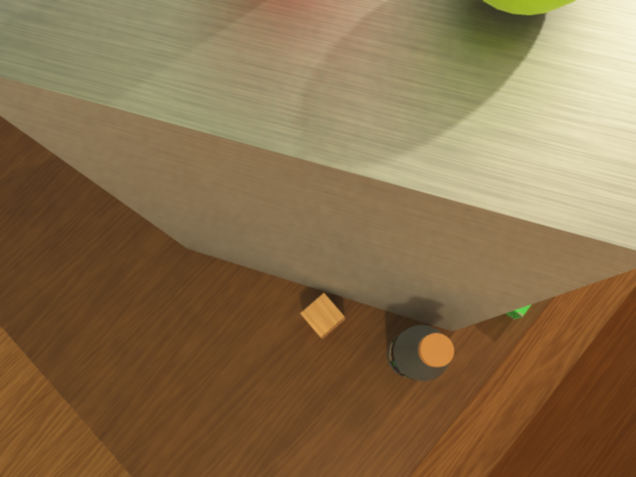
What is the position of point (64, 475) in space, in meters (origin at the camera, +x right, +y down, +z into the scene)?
(-0.736, 0.687, 1.398)

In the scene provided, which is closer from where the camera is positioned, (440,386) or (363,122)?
(363,122)

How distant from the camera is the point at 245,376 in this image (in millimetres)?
668

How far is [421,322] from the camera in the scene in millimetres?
670

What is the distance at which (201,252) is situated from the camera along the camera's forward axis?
0.71 m

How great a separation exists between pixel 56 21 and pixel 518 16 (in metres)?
0.25

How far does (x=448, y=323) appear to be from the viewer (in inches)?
23.97

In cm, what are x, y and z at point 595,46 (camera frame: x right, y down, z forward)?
(13.9, -9.6, 24.2)

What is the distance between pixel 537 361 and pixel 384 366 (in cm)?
92.6

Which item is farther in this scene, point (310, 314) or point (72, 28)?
point (310, 314)

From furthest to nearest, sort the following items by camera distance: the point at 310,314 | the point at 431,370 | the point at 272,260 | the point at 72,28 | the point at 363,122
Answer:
the point at 310,314 → the point at 272,260 → the point at 431,370 → the point at 72,28 → the point at 363,122

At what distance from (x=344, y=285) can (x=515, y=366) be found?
1025 mm

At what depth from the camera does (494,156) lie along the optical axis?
23.0cm

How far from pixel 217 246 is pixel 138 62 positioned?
14.16 inches

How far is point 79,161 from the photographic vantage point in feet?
1.30

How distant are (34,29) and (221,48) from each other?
10.8cm

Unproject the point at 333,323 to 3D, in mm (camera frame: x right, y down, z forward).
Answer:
(21, 113, 636)

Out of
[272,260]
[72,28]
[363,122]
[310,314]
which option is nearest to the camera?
[363,122]

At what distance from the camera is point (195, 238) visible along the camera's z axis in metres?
0.59

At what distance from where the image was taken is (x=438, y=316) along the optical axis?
0.57m

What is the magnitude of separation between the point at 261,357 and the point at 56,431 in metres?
1.11

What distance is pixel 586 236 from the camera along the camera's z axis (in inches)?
8.56

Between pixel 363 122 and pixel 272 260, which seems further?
pixel 272 260
